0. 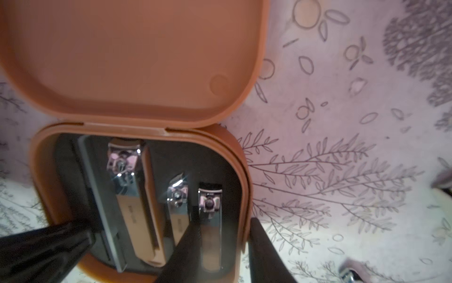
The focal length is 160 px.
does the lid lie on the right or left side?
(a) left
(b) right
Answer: a
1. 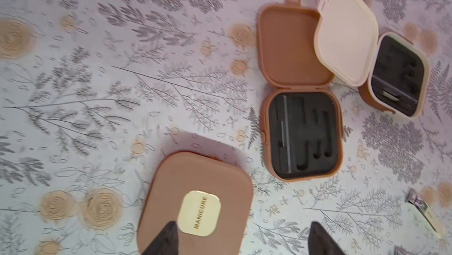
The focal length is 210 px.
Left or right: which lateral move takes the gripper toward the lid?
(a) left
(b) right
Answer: b
